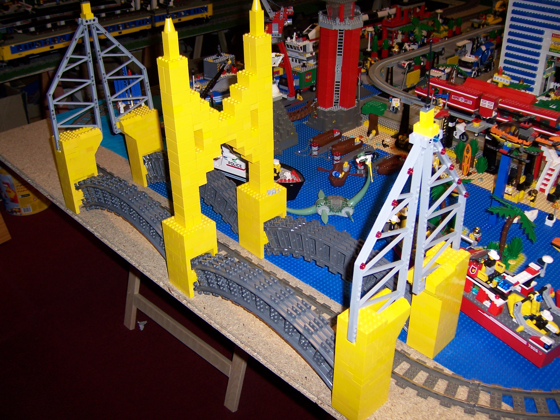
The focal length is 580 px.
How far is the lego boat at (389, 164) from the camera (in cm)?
138.2
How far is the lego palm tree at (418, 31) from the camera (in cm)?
224.2
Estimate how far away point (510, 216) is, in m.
1.01
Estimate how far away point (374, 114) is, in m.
1.51
